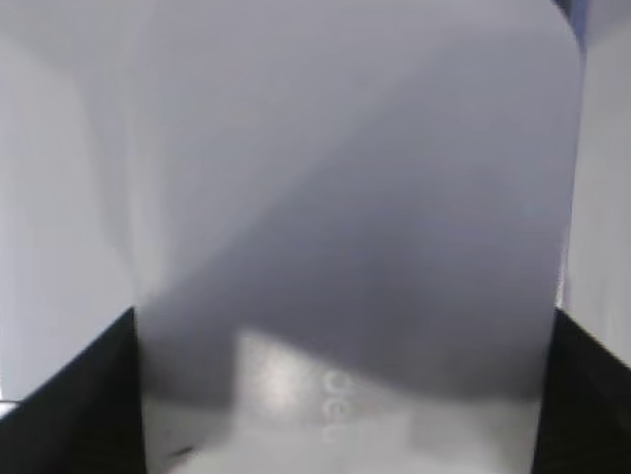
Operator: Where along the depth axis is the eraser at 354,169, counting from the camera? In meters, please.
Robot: Around 0.094 m.
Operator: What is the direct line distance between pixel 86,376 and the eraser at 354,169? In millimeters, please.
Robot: Around 45 mm.
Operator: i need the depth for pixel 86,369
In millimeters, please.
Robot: About 95 mm.
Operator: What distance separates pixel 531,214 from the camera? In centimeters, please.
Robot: Roughly 9.6 cm from the viewpoint.
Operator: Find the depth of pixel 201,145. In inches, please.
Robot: Estimated at 3.7 in.
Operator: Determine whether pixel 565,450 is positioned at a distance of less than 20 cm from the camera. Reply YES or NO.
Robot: YES
